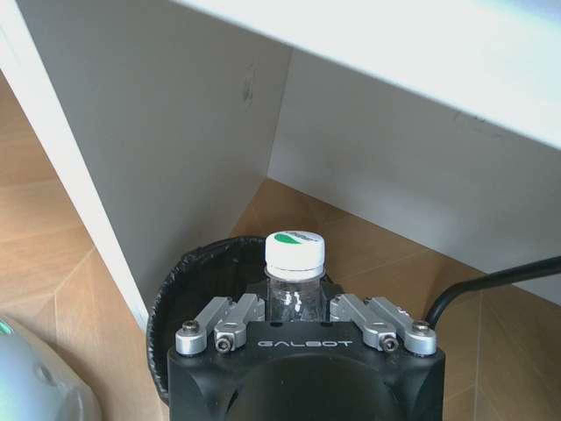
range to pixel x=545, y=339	0.74 metres
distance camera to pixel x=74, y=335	0.62 metres
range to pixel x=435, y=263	0.80 metres
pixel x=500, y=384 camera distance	0.67 metres
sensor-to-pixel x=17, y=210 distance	0.75 metres
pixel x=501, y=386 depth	0.67 metres
